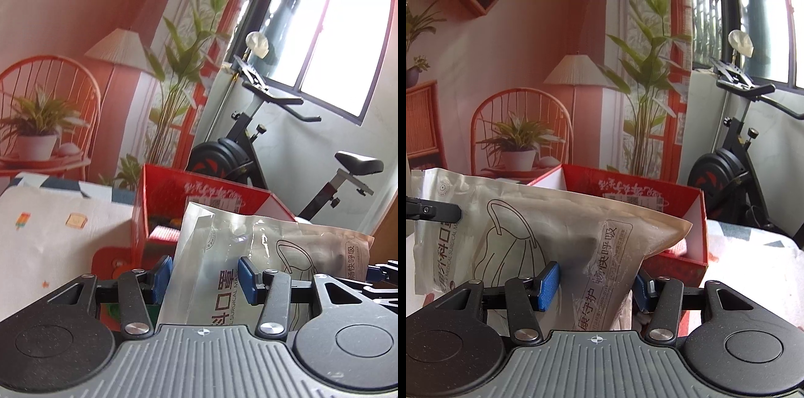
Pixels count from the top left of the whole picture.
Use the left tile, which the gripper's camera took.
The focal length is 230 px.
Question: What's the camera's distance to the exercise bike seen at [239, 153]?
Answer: ~121.4 cm

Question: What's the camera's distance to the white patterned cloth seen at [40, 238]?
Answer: ~33.0 cm

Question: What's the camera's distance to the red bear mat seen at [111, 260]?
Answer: ~35.9 cm

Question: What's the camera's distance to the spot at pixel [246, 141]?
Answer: ~119.0 cm

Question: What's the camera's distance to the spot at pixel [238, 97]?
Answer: ~146.5 cm

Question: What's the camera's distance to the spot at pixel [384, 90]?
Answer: ~85.6 cm

